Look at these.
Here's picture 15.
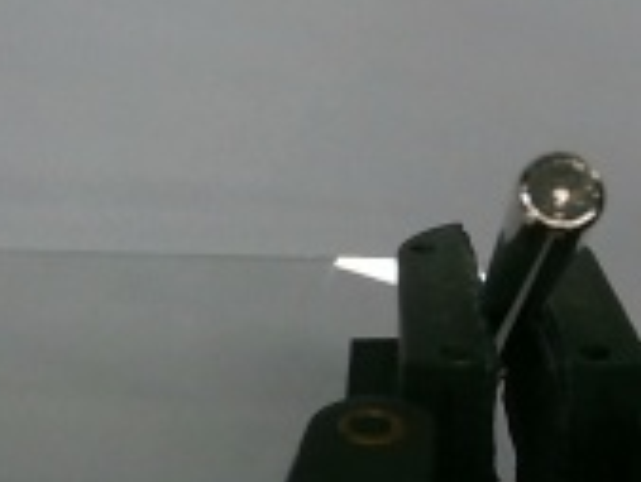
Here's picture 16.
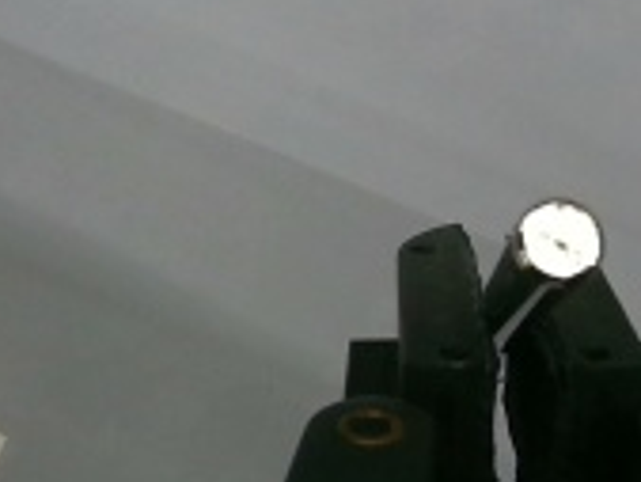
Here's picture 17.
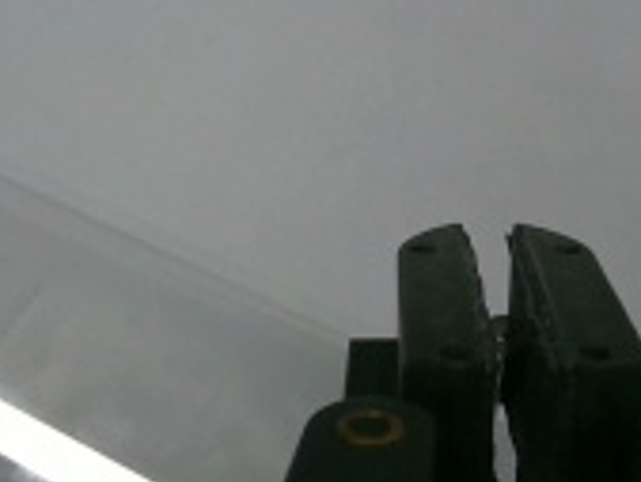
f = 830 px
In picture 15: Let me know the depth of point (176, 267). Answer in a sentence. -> Point (176, 267) is at a depth of 0.159 metres.
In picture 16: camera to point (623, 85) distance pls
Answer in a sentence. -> The photo places point (623, 85) at a depth of 0.216 metres.
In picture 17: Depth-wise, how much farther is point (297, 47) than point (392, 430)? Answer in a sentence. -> Behind point (392, 430), at a greater camera distance, sits point (297, 47), by 0.115 metres.
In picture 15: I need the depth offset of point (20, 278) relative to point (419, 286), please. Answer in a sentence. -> The camera's distance to point (20, 278) is greater than its distance to point (419, 286) by 0.068 metres.
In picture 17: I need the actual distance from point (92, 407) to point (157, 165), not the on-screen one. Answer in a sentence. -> Taking depth into account, point (92, 407) and point (157, 165) are 0.051 metres apart.
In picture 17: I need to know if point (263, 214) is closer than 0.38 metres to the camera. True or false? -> True.
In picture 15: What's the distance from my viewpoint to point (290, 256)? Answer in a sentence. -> From the lens, point (290, 256) is about 0.159 metres away.
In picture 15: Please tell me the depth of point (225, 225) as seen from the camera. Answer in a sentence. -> The depth of point (225, 225) is 0.162 metres.
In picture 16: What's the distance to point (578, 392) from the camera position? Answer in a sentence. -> Point (578, 392) appears at a camera distance of 0.072 metres.
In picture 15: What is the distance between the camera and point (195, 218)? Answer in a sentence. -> Seen from the camera, point (195, 218) lies at a depth of 0.162 metres.
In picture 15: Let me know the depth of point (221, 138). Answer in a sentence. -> From where the picture was taken, point (221, 138) is about 0.169 metres away.
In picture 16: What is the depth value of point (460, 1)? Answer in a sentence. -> Relative to the camera, point (460, 1) sits at a depth of 0.228 metres.
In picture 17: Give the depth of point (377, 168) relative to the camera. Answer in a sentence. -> The camera sees point (377, 168) at a depth of 0.172 metres.
